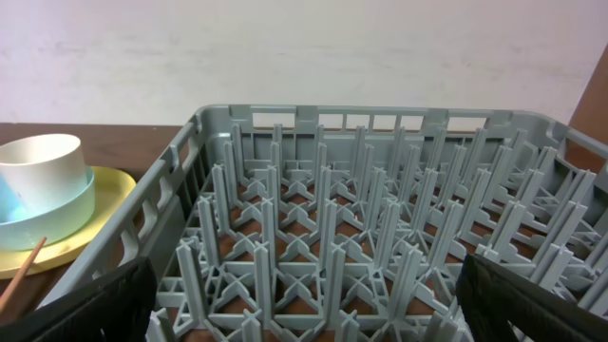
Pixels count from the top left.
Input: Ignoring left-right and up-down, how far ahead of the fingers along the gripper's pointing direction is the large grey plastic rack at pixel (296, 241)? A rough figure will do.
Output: Close to 183 millimeters.
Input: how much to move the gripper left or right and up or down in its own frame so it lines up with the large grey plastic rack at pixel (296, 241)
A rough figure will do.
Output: To center the large grey plastic rack at pixel (296, 241) on the tool axis, the gripper moves 6 millimeters left and 126 millimeters down.
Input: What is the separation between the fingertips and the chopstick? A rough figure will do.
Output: The fingertips are 295 millimeters from the chopstick.
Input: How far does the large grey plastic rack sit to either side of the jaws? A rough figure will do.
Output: 6 millimeters left to line up with the large grey plastic rack.
